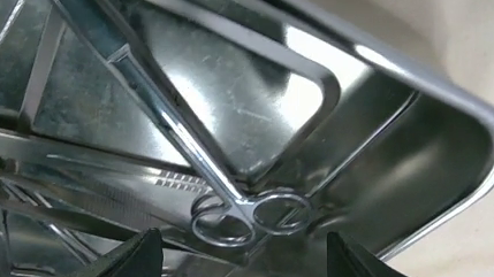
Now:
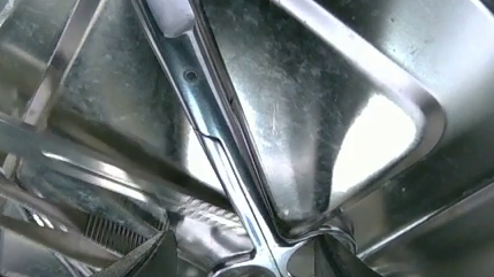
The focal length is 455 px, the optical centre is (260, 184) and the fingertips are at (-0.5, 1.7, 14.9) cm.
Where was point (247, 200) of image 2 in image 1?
[208, 167]
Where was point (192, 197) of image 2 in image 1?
[165, 170]
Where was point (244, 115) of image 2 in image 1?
[188, 105]
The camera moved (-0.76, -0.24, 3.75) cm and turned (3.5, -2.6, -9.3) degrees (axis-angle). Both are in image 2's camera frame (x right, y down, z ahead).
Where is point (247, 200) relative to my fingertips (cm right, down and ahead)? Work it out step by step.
Same point in image 1: (208, 167)
Lens distortion: small
With the camera's turn undone = (208, 167) rotated by (-3.5, 2.6, 9.3) degrees = (230, 188)
Disparity in x = 230 − 247 = -17 px
Pixels from centre = 230 − 260 = -30 px
Depth = (focal length × move right − pixels from centre × move ahead) ÷ disparity = (455 × (-0.76) − (-30) × 3.75) ÷ (-17) = (-345.8 − (-112.5)) ÷ (-17) = -233.3 ÷ (-17) = 13.7 cm
Right of the camera = (x − centre x) × depth ÷ focal length = (247 − 260) × 13.7 ÷ 455 = -0.4 cm
Down from the camera = (y − centre y) × depth ÷ focal length = (200 − 184) × 13.7 ÷ 455 = 0.5 cm
Offset = (right, down, depth) − fingertips = (-0.4, 0.5, 13.7) − (-0.5, 1.7, 14.9) = (0.1, -1.2, -1.2) cm
Between the fingers? maybe
